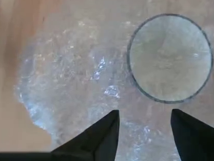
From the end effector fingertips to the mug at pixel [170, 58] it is 183 millimeters.
